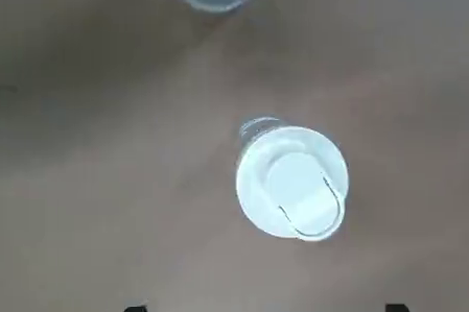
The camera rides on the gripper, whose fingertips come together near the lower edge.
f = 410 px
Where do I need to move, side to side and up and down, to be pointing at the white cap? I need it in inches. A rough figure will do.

0in to the right / 2in up

